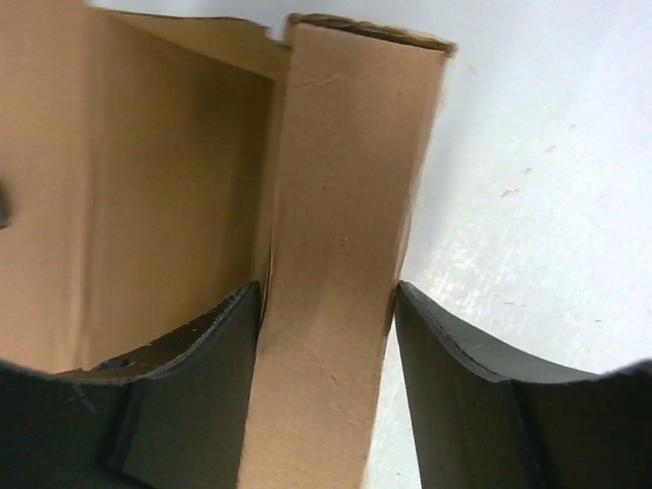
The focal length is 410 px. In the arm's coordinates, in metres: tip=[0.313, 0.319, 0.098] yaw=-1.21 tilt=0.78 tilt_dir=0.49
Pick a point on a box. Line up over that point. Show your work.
Box: pixel (231, 157)
Going straight down, the gripper lands at: (320, 285)
Offset right in the image ≈ -0.048 m
Offset up in the image ≈ 0.050 m
Image right, in the arm's axes = (cos(yaw), sin(yaw)) = (cos(-1.21), sin(-1.21)) = (0.353, -0.936)
Image up, in the arm's axes = (-sin(yaw), cos(yaw)) = (0.936, 0.353)
Move = offset right × image right + offset up × image up = -0.048 × (0.353, -0.936) + 0.050 × (0.936, 0.353) = (0.030, 0.063) m
Goal = tip + move = (0.313, 0.319) + (0.030, 0.063) = (0.343, 0.382) m
Distance to move = √(0.030² + 0.063²) = 0.070 m
Lined up before the move (within 0.02 m)? 0.070 ≥ 0.02, so no
